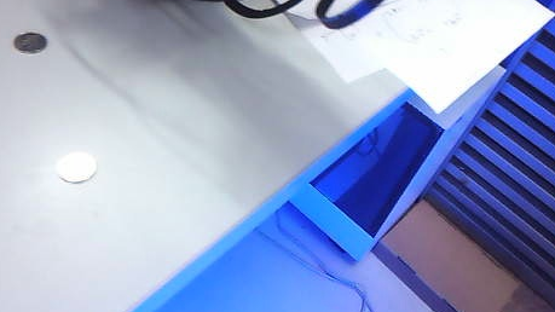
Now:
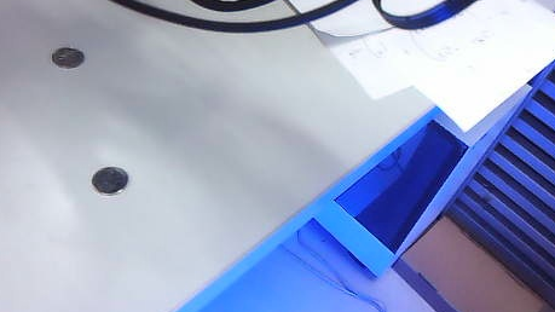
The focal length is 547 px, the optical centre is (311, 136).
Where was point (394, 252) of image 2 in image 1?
[373, 235]
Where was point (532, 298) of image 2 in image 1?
[509, 277]
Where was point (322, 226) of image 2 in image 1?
[300, 211]
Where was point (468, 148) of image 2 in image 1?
[444, 131]
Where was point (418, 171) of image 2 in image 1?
[396, 155]
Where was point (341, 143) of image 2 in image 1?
[314, 126]
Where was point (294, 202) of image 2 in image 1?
[266, 186]
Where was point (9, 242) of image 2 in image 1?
out of view
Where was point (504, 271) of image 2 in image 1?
[481, 252]
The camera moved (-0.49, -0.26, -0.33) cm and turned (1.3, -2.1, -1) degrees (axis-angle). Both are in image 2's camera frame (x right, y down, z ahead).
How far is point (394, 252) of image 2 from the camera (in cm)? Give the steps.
Match in image 1: (373, 235)
Lens distortion: small
Corrected for the turn = (373, 235) rotated by (-1.3, 2.1, 1) degrees = (392, 250)
Parallax in x = 392 - 394 = -2 px, too small to triangulate
Depth by eye ≈ 108.3 cm
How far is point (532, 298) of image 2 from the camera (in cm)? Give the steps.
Match in image 1: (509, 277)
Lens distortion: small
Corrected for the turn = (509, 277) rotated by (-1.3, 2.1, 1) degrees = (531, 296)
Parallax in y = 296 - 298 = -2 px, too small to triangulate
Depth by eye ≈ 117.7 cm
